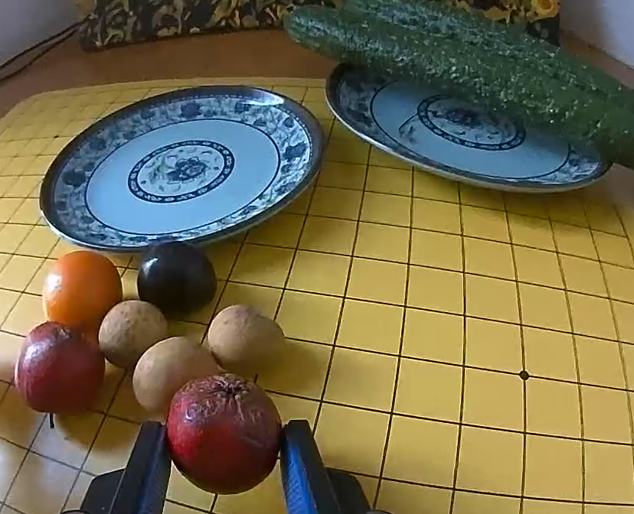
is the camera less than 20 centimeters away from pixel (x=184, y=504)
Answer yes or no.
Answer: yes
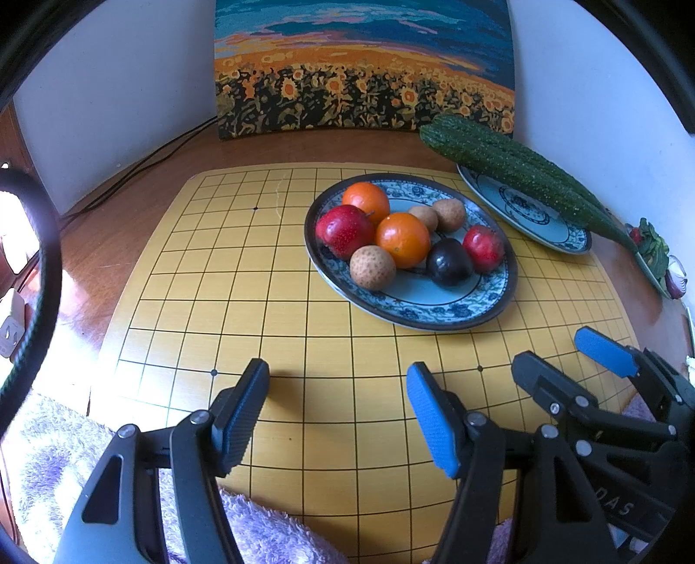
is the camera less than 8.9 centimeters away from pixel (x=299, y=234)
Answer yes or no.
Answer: no
